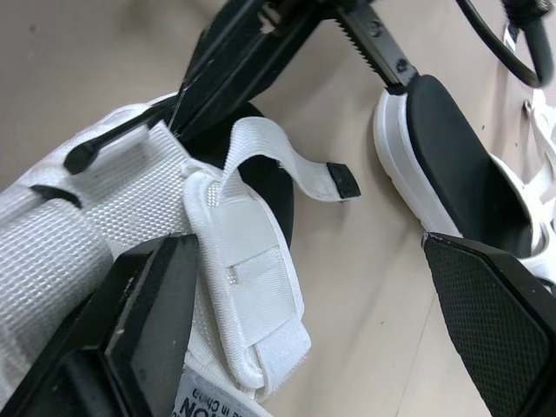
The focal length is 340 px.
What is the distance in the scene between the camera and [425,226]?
0.779 ft

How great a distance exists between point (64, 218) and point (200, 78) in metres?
0.061

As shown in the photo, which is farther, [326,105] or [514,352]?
[326,105]

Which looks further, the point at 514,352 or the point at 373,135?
the point at 373,135

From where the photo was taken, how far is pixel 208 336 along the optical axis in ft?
0.348

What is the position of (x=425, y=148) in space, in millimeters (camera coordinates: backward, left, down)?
(-203, -86, -38)

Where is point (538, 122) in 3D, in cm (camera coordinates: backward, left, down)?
(-26.8, -20.5, -7.1)

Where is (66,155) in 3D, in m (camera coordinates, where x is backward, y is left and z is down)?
(-0.086, 0.055, -0.014)

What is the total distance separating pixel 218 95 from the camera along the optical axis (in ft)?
0.376

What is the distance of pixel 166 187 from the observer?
10.4 cm

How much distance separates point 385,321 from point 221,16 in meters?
0.201

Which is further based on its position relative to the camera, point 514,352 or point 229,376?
point 229,376

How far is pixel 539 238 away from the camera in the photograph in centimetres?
21.9

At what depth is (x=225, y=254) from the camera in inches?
4.29

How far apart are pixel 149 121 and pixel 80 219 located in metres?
0.038

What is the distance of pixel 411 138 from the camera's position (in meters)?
0.200

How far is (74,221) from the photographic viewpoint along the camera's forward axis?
0.078 metres

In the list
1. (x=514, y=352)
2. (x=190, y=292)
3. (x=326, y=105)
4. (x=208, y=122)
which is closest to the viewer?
(x=514, y=352)

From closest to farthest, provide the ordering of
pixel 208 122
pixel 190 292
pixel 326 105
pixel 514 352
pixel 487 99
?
pixel 514 352 → pixel 190 292 → pixel 208 122 → pixel 326 105 → pixel 487 99

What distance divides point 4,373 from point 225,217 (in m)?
0.065

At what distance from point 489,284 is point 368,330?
0.158 m

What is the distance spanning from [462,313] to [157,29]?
15.2 centimetres

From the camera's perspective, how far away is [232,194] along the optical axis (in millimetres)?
115
